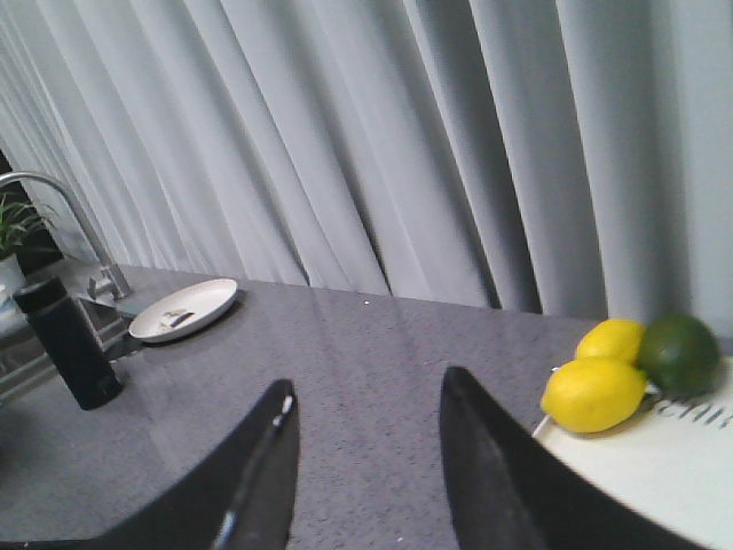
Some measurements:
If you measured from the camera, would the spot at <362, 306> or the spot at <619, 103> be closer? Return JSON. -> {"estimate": "spot at <619, 103>"}
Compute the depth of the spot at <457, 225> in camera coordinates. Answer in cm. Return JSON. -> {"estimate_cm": 78}
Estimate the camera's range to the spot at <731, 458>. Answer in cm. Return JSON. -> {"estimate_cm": 45}
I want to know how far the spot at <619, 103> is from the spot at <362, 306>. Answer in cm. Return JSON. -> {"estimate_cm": 49}
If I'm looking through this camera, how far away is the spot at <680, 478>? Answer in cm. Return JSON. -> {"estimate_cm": 44}
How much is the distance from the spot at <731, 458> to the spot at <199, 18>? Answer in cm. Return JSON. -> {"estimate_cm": 85}
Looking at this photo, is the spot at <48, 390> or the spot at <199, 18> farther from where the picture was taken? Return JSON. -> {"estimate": "spot at <48, 390>"}
